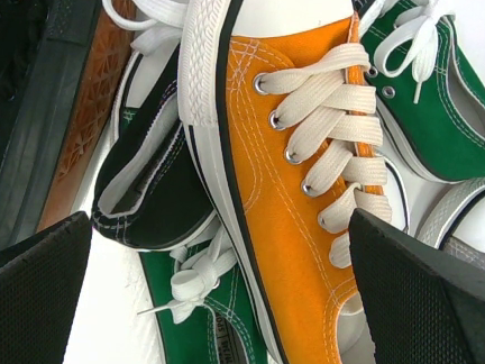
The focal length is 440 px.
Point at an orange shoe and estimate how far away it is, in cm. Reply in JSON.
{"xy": [277, 103], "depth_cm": 18.5}
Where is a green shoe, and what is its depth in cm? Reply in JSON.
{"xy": [450, 129], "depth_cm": 28.1}
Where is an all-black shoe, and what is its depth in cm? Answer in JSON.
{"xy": [20, 137], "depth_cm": 21.3}
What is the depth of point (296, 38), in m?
0.177
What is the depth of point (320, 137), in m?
0.185
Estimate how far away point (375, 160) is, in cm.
18.9
